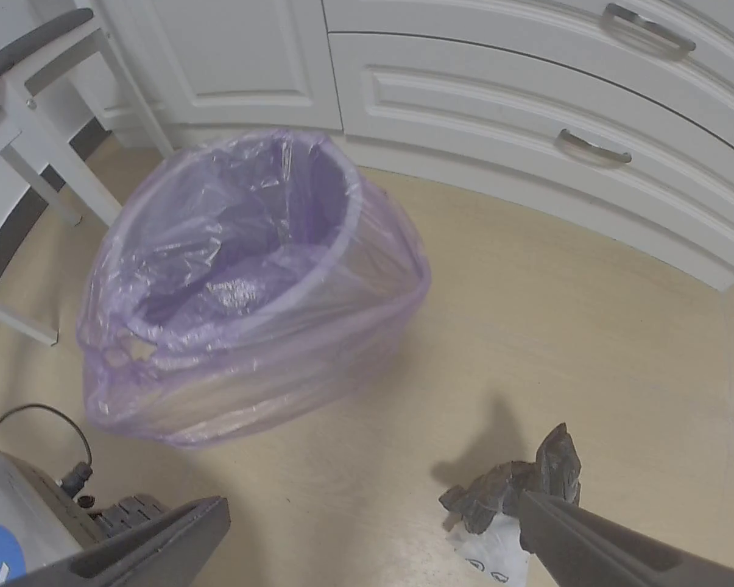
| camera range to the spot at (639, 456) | 314 millimeters |
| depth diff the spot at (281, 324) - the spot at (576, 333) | -224 millimeters |
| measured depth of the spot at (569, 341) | 409 millimeters |
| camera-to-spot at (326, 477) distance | 347 millimeters |
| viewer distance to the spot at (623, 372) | 377 millimeters |
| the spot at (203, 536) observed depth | 63 millimeters |
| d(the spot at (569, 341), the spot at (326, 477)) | 387 millimeters |
